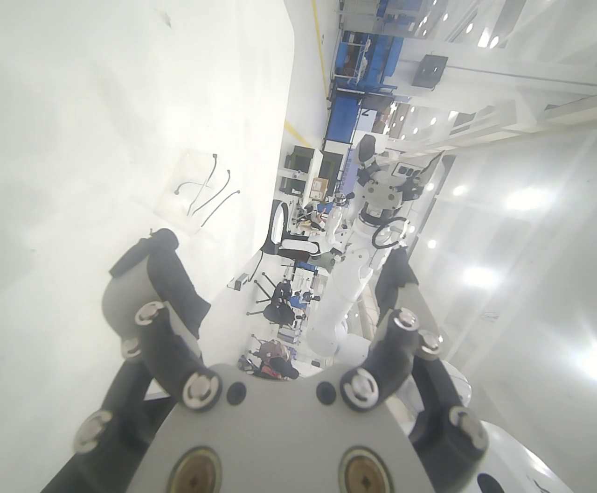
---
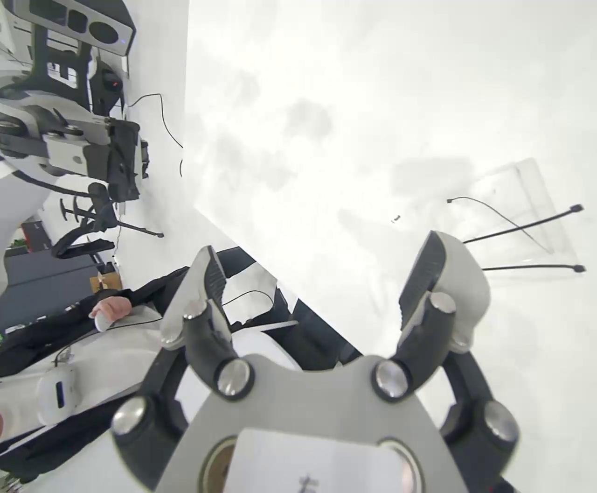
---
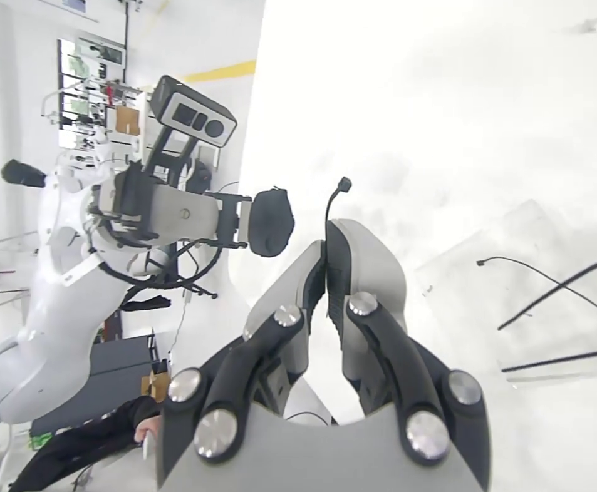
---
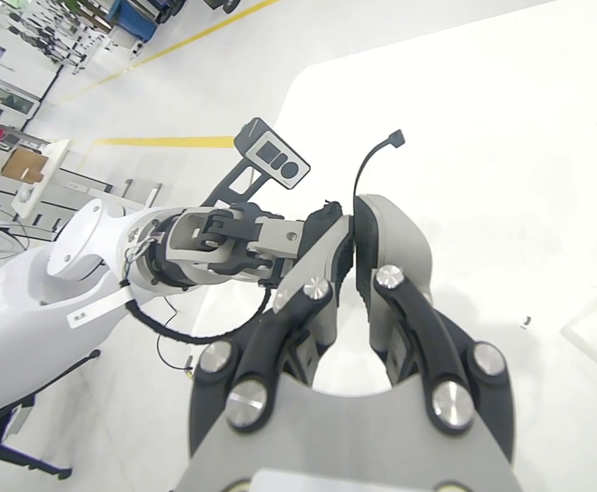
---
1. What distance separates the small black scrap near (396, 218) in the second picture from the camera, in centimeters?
Roughly 24.6 cm
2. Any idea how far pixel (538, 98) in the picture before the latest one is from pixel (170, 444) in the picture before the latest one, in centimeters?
Roughly 26.6 cm
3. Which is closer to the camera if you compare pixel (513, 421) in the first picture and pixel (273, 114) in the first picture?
Pixel (273, 114) in the first picture
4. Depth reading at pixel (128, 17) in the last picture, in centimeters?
Roughly 427.2 cm
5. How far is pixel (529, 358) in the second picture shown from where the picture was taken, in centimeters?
Roughly 20.4 cm
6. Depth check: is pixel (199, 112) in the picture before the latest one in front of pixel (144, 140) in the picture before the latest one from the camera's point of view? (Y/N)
Y
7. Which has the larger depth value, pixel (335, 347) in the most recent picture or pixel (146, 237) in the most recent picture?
Pixel (335, 347) in the most recent picture
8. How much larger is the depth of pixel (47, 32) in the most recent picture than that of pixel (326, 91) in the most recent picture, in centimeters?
Roughly 439.5 cm
